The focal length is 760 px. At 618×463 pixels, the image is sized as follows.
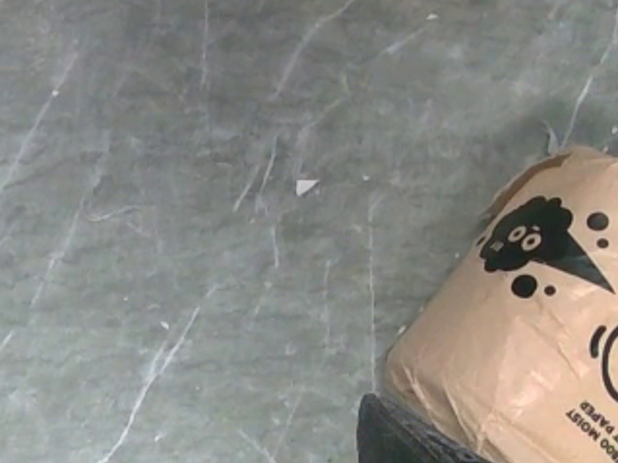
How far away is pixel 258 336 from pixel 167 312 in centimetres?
4.5

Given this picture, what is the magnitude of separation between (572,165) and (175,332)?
0.610 ft

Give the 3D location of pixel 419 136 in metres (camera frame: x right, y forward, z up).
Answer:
(0.052, 0.387, 0.045)

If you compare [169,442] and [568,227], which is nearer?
[568,227]

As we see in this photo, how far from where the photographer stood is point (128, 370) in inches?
13.64

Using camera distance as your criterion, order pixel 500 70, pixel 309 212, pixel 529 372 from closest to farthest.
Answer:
1. pixel 529 372
2. pixel 309 212
3. pixel 500 70

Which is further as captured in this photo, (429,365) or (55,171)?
(55,171)

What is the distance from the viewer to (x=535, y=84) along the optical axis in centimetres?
40.3

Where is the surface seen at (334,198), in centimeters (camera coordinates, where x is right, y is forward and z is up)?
(1.1, 37.5, 1.5)

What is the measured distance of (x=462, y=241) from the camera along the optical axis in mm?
389

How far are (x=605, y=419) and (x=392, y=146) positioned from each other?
16.0 centimetres

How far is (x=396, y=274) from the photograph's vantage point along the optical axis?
1.247 feet

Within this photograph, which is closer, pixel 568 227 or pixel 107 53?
pixel 568 227

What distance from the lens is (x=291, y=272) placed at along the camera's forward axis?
368mm

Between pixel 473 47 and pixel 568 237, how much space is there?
128 mm

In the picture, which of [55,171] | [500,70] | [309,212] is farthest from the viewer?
[500,70]

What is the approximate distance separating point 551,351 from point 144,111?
204 mm

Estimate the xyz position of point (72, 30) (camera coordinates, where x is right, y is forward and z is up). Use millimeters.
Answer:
(-109, 350, 93)

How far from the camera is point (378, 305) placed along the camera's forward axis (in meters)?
0.377

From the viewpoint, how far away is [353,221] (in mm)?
376

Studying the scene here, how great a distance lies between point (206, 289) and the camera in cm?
35.7

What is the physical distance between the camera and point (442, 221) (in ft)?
1.270

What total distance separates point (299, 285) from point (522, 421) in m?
0.126
